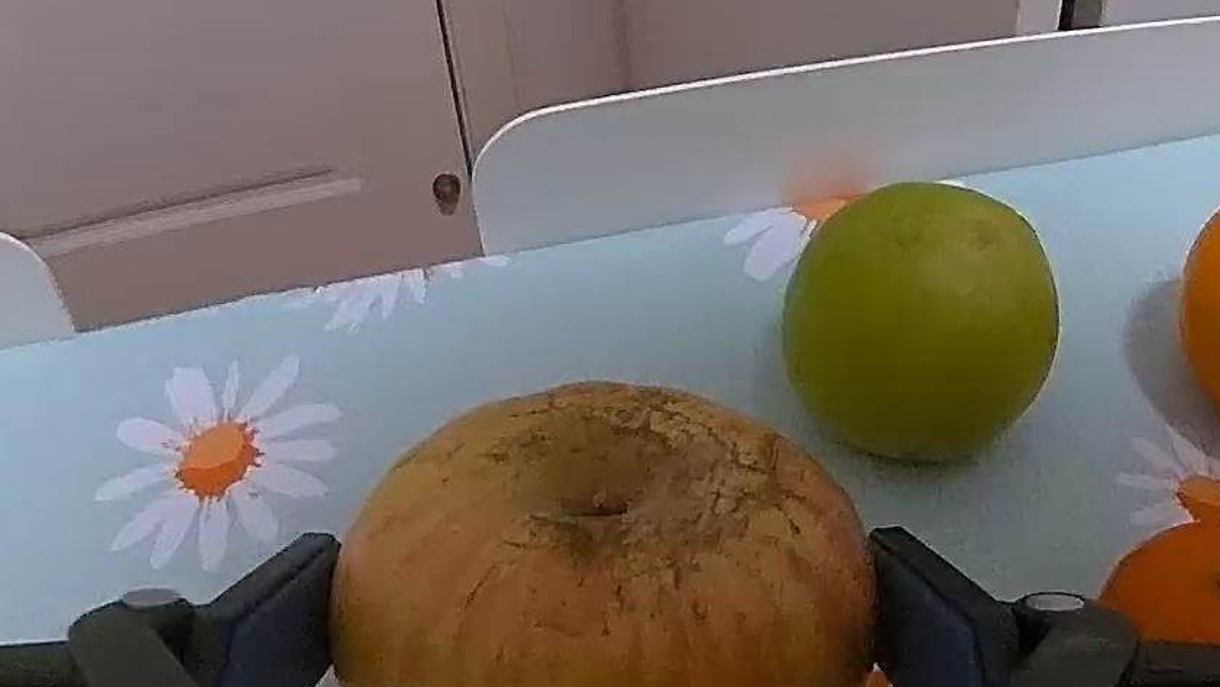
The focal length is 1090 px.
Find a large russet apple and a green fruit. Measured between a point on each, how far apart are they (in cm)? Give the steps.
Large russet apple: pixel (605, 602), depth ≈ 11.3 cm
Green fruit: pixel (922, 298), depth ≈ 17.8 cm
Offset across the image ≈ 6.2 cm
Depth offset = 17.8 − 11.3 = 6.5 cm
Total distance = √(offset across the image² + depth offset²) = √(6.2² + 6.5²) = 9.0 cm
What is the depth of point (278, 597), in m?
0.120
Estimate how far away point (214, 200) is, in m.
1.222
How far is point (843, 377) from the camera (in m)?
0.187
